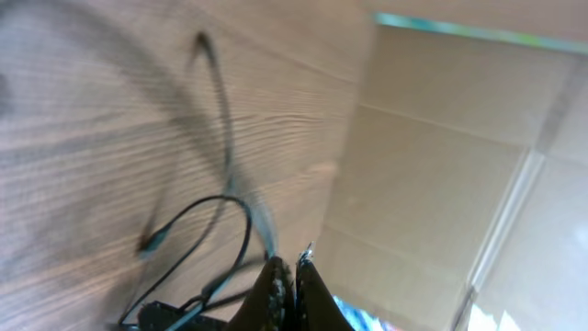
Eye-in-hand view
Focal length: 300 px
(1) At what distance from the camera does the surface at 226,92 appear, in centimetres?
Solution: 34.3 centimetres.
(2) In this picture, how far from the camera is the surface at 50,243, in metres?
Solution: 0.222 metres.
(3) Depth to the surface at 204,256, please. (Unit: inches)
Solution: 16.1 inches.
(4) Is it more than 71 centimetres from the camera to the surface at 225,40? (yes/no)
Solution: No.
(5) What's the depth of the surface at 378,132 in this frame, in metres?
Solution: 0.832 metres.
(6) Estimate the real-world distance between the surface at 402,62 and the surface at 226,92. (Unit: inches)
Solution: 23.4 inches.
